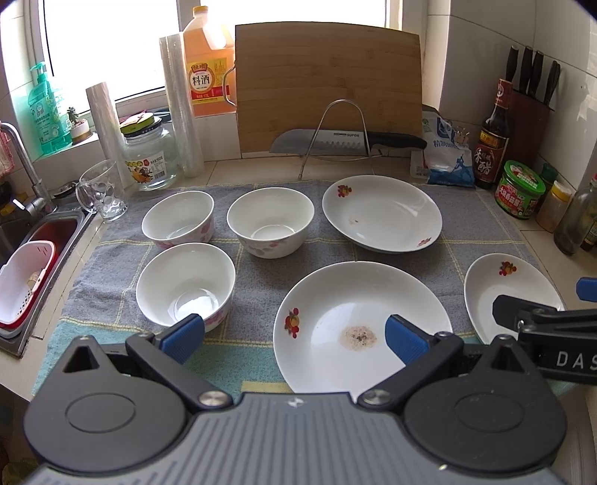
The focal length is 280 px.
Would you say the grey cloth at x=258, y=284 lies more than 200 mm from where the camera is? Write 'N/A' for anything that's not in the picture. -> yep
Guess how far the sink is from the lens. In mm, please. Write 'N/A' for anything that's not in the picture. -> 446 mm
Give a pixel on the bamboo cutting board, and its distance along the optical axis in mm. Write 'N/A' for anything that's not in the picture. -> x=328, y=82, 430 mm
Give me the range from the camera to the spot at x=163, y=120. In mm, please. -> 470 mm
